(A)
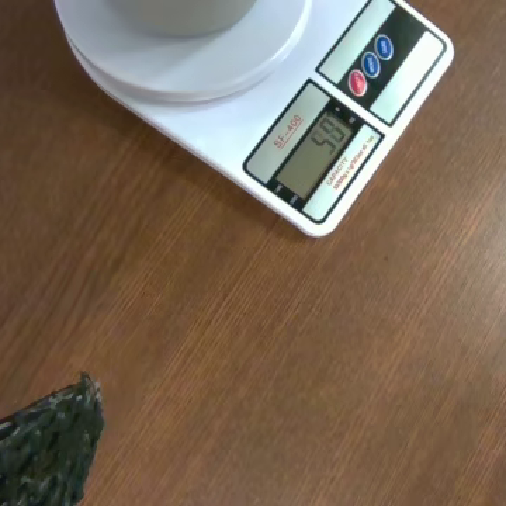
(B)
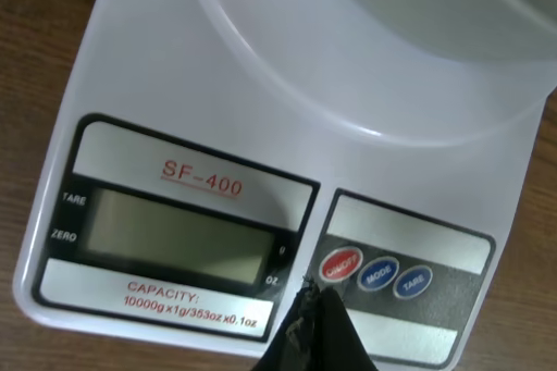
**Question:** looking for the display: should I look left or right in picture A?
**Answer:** right

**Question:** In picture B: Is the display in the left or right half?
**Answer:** left

